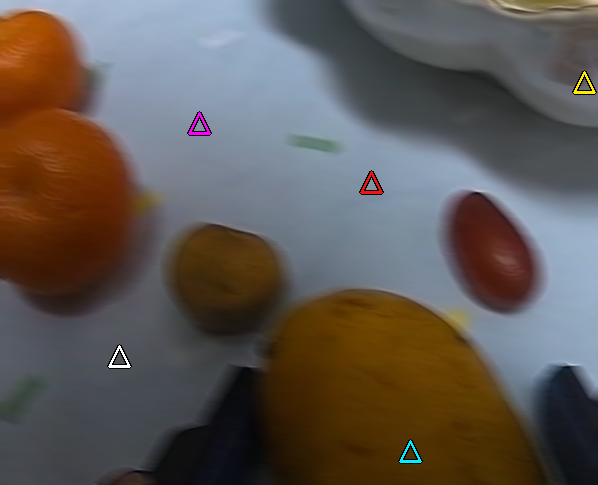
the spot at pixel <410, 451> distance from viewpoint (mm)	87
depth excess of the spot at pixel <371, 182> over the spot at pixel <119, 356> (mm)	23
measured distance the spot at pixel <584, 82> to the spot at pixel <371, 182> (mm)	66
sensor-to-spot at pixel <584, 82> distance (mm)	112
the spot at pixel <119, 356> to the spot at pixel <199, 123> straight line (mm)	78
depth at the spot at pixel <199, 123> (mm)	173
